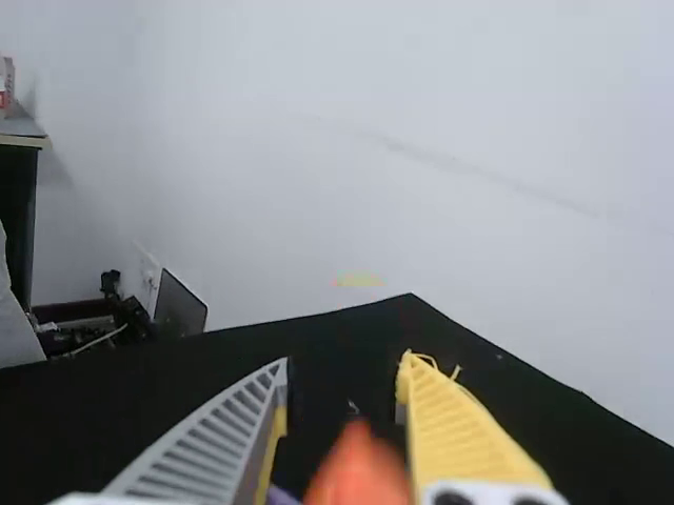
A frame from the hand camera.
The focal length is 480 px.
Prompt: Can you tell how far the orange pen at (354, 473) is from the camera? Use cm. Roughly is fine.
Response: roughly 39 centimeters

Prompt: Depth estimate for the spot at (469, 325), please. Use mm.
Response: roughly 707 millimeters

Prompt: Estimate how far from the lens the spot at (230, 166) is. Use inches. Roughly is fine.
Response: roughly 48 inches

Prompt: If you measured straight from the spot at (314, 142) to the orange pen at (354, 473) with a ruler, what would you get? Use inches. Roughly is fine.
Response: roughly 28 inches

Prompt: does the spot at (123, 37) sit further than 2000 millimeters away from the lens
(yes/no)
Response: no

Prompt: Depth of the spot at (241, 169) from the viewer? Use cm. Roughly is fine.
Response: roughly 119 centimeters

